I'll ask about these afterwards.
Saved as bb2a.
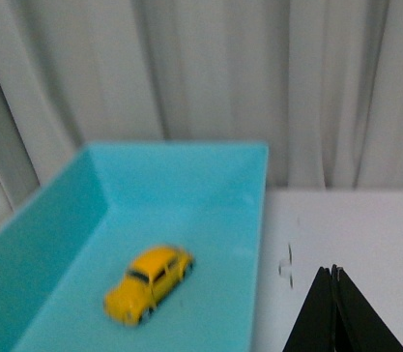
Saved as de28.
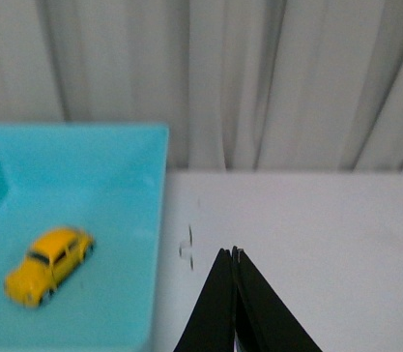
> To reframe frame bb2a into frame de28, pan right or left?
Right
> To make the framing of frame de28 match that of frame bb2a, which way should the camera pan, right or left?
Left
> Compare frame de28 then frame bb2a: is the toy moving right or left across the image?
Right
